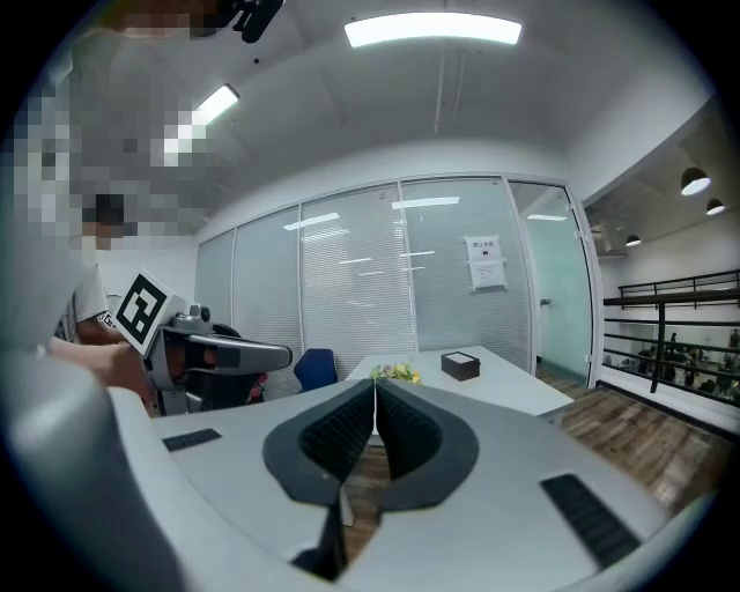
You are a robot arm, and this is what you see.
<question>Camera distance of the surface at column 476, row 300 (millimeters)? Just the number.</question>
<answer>1397</answer>
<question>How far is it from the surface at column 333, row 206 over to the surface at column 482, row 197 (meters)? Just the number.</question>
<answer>1.539</answer>
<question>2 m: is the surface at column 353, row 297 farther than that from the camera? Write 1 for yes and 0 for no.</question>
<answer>0</answer>
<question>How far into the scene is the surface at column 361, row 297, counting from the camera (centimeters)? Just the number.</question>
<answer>160.5</answer>
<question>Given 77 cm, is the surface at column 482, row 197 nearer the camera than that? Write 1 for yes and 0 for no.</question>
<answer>0</answer>
